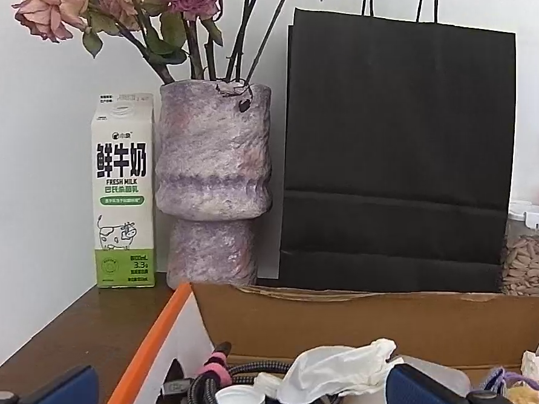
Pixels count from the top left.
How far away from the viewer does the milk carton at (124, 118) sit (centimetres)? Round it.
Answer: 49 cm
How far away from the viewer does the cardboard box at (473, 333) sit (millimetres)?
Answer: 344 mm
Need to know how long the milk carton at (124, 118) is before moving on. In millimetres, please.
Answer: 231 mm
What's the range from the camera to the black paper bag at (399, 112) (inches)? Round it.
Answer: 17 in
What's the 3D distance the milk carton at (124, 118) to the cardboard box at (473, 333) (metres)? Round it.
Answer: 0.43 m
